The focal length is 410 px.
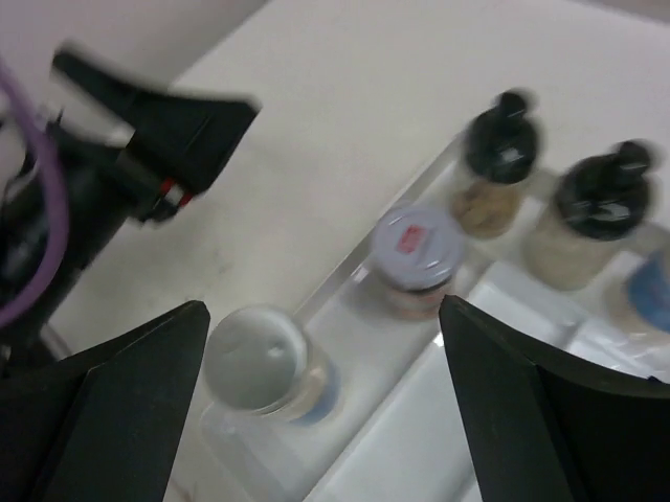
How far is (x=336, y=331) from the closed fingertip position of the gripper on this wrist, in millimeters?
232

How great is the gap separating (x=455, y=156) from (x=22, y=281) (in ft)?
1.263

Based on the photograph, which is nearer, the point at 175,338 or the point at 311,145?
the point at 175,338

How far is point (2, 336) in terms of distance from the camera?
21.9 cm

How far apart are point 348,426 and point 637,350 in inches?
9.41

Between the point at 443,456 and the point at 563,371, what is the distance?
275 millimetres

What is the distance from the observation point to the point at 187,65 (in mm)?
652

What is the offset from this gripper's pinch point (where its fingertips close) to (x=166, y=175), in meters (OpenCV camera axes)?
(-0.098, -0.067, 0.099)

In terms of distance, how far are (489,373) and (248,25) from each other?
0.659 m

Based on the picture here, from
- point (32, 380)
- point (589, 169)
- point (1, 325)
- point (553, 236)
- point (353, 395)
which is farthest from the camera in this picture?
point (353, 395)

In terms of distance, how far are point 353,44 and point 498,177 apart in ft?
1.138

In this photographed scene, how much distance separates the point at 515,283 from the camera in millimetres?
346

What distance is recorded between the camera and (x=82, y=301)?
1.449 ft

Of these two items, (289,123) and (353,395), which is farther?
(289,123)

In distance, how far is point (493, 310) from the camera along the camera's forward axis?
1.173ft

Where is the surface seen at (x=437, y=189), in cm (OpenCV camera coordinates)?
(10.3, -6.7, 42.3)

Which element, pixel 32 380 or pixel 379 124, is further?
pixel 379 124

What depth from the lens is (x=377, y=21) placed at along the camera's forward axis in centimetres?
56.4

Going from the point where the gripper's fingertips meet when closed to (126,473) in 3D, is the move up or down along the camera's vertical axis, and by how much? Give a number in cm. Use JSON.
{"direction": "down", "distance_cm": 3.0}

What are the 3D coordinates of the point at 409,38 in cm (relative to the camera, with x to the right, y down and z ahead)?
(9.6, -28.5, 53.7)

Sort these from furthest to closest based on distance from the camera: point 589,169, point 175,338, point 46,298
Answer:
point 589,169
point 46,298
point 175,338

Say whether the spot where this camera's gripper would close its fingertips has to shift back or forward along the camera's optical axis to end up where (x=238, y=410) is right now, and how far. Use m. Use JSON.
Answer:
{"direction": "forward", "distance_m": 0.062}

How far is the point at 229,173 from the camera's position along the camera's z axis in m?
0.487

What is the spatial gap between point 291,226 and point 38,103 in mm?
386

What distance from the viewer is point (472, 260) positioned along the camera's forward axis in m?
0.369

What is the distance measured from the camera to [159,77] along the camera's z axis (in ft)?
2.062

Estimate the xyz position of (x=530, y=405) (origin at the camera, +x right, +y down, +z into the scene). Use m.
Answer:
(0.038, 0.030, 0.080)
